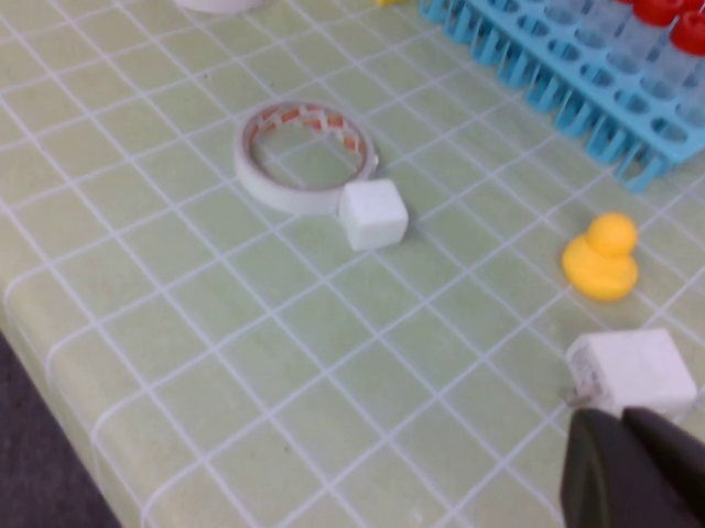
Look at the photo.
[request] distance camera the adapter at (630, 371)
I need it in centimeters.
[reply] 37.0
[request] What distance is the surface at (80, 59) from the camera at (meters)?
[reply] 0.486
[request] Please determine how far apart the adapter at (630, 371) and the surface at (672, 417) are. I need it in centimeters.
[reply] 5.1
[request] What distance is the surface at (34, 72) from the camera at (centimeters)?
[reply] 47.2
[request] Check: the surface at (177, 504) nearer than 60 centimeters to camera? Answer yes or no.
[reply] Yes.
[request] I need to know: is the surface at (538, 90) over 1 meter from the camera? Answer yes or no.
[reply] No.
